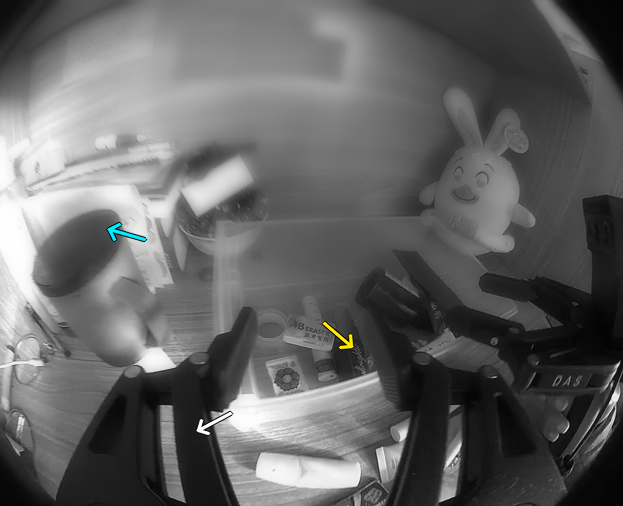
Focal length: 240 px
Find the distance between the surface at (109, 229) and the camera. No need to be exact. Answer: 122 millimeters
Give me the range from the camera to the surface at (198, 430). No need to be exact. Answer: 43 millimeters
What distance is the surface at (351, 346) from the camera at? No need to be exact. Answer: 177 millimeters
